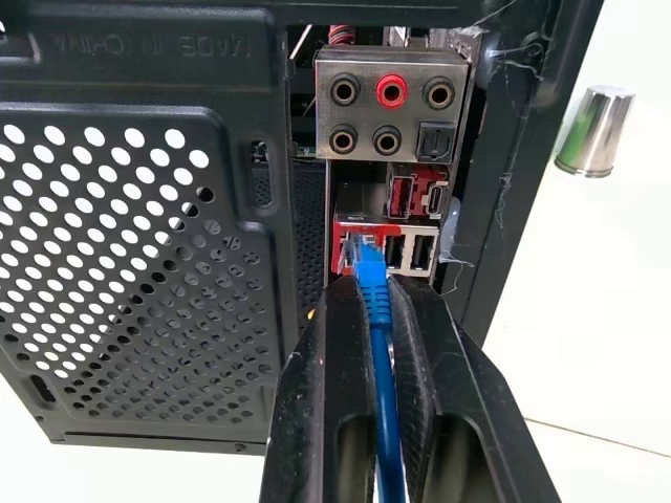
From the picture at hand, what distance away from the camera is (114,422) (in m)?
0.187

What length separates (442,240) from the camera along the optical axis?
12.3 centimetres

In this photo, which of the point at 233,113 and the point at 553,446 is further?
the point at 553,446

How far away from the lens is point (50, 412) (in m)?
0.183

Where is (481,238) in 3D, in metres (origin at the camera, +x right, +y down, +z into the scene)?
(0.044, -0.004, 0.120)

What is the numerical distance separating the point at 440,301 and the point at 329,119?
0.173ft

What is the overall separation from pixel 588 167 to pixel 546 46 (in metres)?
0.429

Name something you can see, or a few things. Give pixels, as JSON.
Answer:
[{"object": "port", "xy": [351, 255]}, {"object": "blue ethernet cable", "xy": [374, 304]}]

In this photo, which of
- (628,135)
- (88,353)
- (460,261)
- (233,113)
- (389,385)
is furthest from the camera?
(628,135)

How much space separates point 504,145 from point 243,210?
7.1cm

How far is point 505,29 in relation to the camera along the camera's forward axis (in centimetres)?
8.8

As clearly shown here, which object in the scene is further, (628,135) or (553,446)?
(628,135)

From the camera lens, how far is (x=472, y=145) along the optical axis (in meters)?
0.111

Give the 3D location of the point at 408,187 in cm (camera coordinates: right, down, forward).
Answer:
(2.2, -1.8, 11.4)

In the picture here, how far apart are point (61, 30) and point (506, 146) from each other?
10.7cm

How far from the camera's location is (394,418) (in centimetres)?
7.2

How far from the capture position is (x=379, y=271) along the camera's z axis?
10.4 cm

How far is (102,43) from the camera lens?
0.303ft
